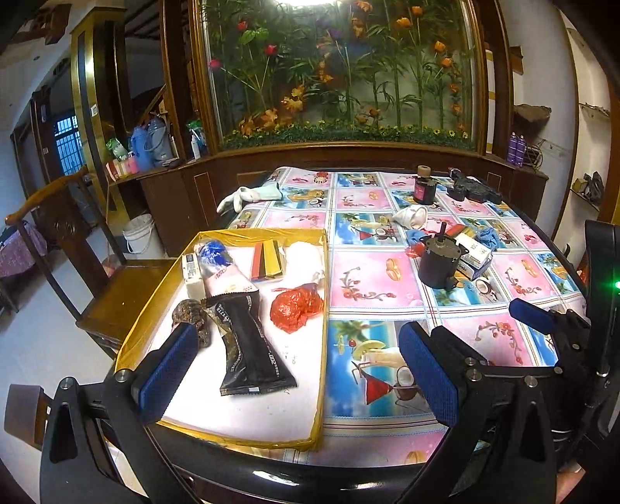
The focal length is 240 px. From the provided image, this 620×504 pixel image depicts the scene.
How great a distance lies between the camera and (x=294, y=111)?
49.17 inches

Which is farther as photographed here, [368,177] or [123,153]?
[123,153]

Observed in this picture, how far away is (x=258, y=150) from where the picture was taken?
1.347m

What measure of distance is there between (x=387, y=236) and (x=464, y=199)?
32.7 centimetres

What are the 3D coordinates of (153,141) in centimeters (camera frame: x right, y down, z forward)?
(-100.0, -78.4, 129.9)

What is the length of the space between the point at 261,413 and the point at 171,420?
0.099 m

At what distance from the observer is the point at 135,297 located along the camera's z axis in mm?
721

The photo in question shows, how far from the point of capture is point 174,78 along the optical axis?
3.708 feet

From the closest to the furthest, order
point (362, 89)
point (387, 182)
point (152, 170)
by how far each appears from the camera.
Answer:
point (387, 182) → point (362, 89) → point (152, 170)

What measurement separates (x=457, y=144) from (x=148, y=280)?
71.59 inches

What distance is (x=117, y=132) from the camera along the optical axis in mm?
1431

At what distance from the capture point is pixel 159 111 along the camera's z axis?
4.741 feet

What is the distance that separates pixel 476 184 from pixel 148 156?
186.0cm

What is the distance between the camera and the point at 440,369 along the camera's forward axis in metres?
0.067

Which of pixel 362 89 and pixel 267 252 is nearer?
pixel 267 252

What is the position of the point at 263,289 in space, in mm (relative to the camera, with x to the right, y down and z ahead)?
(-48, 48, 327)

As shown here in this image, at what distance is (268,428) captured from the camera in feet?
0.580

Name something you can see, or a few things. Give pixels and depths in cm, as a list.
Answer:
- wooden chair (97, 287): 73.0 cm
- yellow-rimmed tray (324, 341): 22.6 cm
- white sock (413, 215): 39.6 cm
- blue cloth (488, 237): 33.3 cm
- white soft wad (306, 258): 34.4 cm
- black snack pouch (252, 349): 21.6 cm
